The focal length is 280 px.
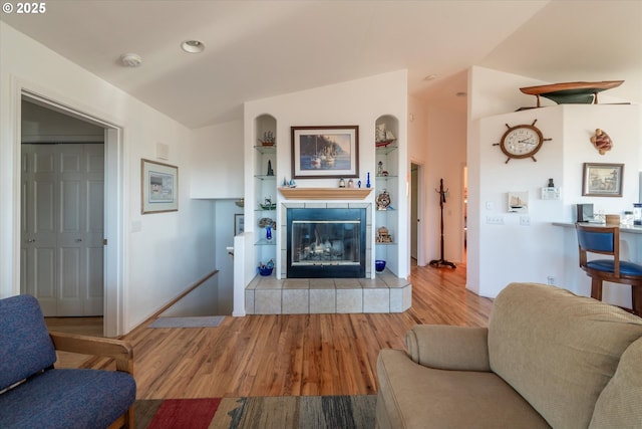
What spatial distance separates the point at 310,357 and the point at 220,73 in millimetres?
2746

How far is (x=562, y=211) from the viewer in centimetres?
335

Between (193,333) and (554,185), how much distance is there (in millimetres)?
4440

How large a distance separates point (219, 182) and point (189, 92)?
1.47 metres

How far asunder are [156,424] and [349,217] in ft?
8.63

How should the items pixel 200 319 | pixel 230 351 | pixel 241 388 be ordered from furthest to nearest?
pixel 200 319 → pixel 230 351 → pixel 241 388

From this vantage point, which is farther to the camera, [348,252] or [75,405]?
[348,252]

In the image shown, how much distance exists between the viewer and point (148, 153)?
123 inches

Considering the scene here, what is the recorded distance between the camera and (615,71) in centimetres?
354

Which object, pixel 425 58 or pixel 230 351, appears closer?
pixel 230 351

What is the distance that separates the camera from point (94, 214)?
3.17 metres

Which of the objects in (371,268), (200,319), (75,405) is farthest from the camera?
(371,268)

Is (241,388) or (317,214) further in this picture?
(317,214)

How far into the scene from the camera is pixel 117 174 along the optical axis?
2.67 m

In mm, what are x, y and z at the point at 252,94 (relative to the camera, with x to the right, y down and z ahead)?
(-838, -1456, 3367)

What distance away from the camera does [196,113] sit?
355 cm

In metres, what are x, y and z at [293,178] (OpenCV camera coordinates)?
(-0.36, -0.47, 3.56)

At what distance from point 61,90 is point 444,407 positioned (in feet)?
10.1

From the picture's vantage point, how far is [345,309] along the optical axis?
3174 mm

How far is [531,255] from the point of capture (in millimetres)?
3543

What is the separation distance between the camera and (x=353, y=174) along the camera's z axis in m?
3.54

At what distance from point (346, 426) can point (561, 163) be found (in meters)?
3.75

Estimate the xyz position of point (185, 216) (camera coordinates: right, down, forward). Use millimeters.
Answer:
(-1932, 29, 3924)
